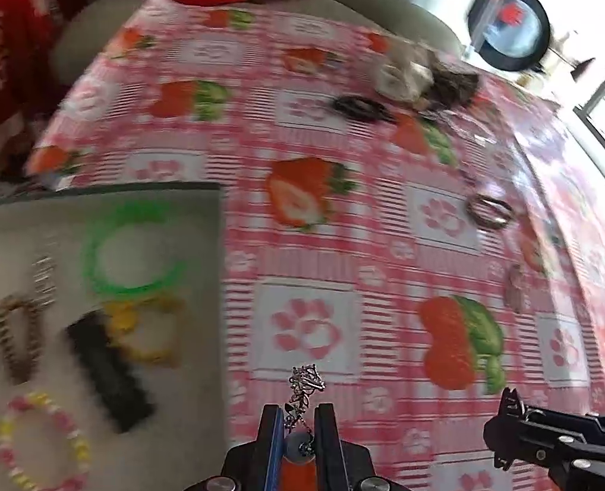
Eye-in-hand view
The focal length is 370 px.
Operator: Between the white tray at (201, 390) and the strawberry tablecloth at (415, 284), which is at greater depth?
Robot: The strawberry tablecloth
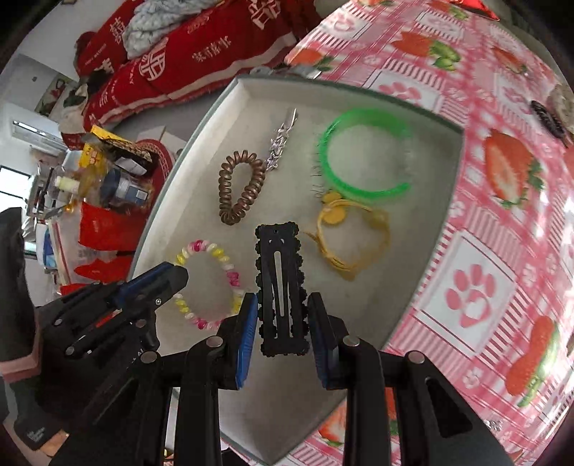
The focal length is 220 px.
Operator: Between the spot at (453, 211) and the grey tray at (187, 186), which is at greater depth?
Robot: The grey tray at (187, 186)
